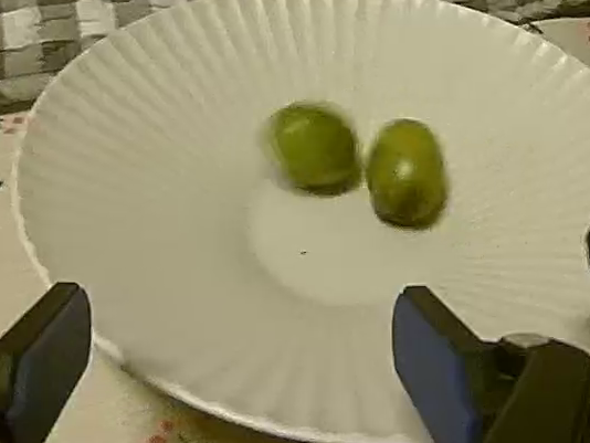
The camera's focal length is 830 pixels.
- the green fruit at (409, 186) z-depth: 269 millimetres
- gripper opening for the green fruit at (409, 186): 27 millimetres
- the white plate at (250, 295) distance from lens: 244 millimetres
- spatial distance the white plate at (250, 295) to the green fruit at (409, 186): 66 millimetres
